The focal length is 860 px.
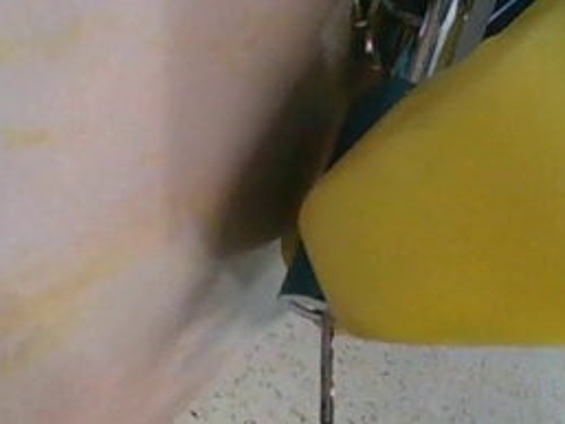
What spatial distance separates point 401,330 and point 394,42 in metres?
0.03

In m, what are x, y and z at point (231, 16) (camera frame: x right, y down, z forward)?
(-0.004, -0.017, 0.078)

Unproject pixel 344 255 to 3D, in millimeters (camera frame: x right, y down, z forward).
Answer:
(6, 4, 81)

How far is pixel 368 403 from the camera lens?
31.1 centimetres

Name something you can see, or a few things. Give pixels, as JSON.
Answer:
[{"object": "key", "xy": [326, 420]}]

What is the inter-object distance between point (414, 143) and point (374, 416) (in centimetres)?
24.5

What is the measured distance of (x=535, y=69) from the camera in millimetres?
73

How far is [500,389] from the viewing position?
0.40m

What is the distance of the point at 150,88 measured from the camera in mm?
73

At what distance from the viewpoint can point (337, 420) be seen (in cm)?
29.0

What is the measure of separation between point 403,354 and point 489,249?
11.23 inches

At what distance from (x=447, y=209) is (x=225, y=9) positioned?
0.087 ft

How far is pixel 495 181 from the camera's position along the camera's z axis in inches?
2.94

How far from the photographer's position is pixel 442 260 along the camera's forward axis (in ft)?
0.25

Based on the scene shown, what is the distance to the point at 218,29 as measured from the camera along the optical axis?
0.08 metres
